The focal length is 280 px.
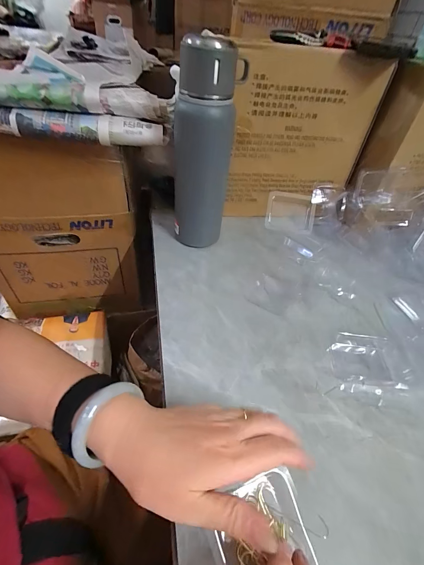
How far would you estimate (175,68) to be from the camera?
0.562 m

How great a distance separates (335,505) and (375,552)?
0.122ft

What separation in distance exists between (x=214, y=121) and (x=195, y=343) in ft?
0.916

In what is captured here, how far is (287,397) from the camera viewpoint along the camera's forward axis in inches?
12.07

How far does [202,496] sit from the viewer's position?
18.0 cm

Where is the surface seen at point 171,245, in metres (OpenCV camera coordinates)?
(-0.071, -0.065, 0.482)

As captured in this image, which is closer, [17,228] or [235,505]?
[235,505]

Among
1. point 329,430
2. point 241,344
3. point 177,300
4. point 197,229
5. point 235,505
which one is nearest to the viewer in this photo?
point 235,505

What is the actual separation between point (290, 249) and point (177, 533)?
0.431 metres

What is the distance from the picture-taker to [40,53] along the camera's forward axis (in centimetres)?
68.8

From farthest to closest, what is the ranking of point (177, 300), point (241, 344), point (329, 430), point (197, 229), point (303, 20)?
point (303, 20) → point (197, 229) → point (177, 300) → point (241, 344) → point (329, 430)

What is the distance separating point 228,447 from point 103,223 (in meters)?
0.504

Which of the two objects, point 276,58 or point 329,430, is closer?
point 329,430

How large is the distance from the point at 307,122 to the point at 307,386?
41.8 cm

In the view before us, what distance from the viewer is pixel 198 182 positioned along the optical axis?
449mm

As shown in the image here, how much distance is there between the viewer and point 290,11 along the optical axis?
0.546 metres

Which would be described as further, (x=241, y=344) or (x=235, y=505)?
(x=241, y=344)

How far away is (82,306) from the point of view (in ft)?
2.388

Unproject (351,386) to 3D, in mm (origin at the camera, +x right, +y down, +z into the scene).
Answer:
(163, 121, 322)

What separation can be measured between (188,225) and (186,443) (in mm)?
386

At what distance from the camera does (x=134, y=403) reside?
0.227 meters

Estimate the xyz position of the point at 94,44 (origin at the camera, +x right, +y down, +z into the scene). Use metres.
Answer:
(-0.485, -0.981, 1.138)

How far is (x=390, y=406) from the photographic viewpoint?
1.020 feet
